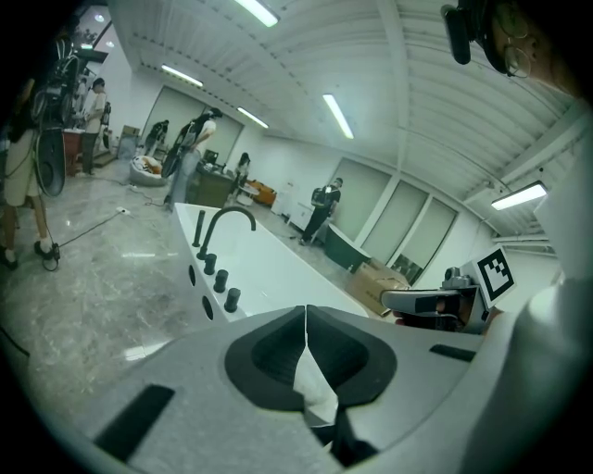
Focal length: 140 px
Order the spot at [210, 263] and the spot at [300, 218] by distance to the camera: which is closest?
The spot at [210, 263].
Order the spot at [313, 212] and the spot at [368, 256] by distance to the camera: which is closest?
The spot at [368, 256].
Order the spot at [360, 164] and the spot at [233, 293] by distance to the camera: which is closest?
The spot at [233, 293].
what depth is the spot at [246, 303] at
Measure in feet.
3.2 feet.
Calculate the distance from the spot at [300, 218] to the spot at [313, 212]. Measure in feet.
1.8 feet.
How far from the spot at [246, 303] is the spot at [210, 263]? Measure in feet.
2.0 feet.
